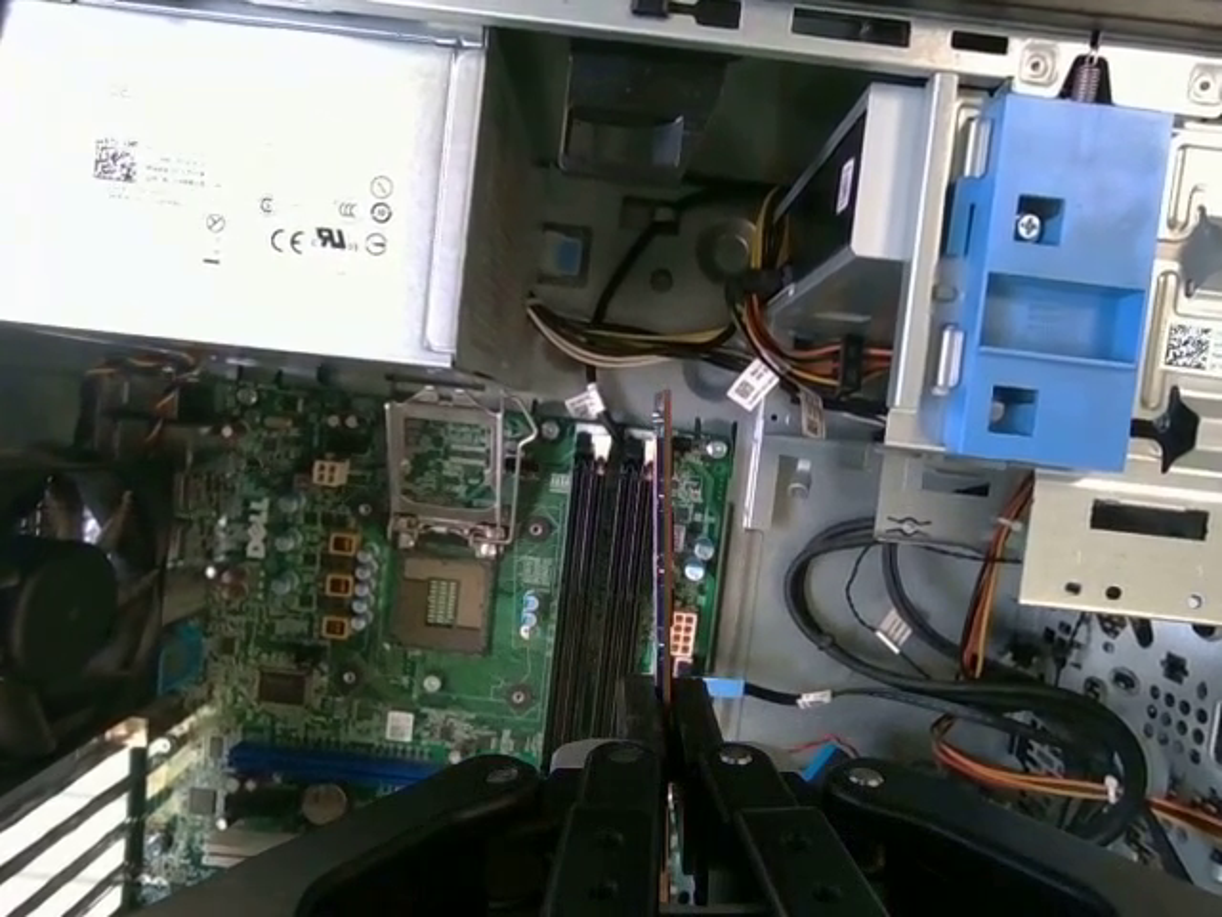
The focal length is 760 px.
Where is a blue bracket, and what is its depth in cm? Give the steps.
Pixel: (1054, 230)
Opposite edges: (1021, 461), (1071, 102)
Apparent size = sqrt((1071 - 1021)^2 + (461 - 102)^2) = 362 px
Actual size ≈ 8.2 cm
Depth = focal length * actual size / apparent size = 760 * 8.2 / 362 = 17.2 cm
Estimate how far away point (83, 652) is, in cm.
24.1
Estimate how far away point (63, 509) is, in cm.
22.7
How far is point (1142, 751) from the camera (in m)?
0.27
